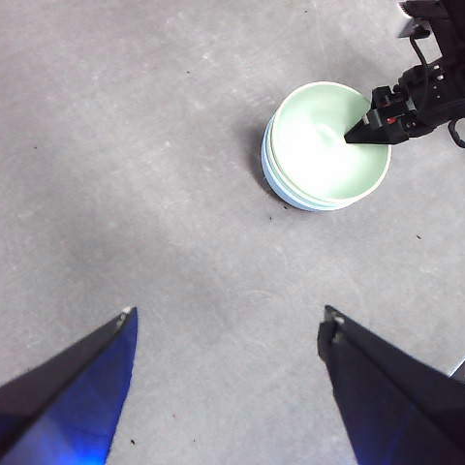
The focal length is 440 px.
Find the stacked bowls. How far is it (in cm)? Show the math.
Pixel: (325, 145)
Endpoints: (294, 91), (348, 205)
Apparent size = √((348 - 294)² + (205 - 91)²) = 126 px
True size ≈ 14.3 cm
Distance = focal length × true size / apparent size = 440 × 14.3 / 126 = 49.9 cm
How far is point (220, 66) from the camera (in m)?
0.632
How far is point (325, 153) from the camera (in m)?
0.538
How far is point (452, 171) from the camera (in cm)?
59.8
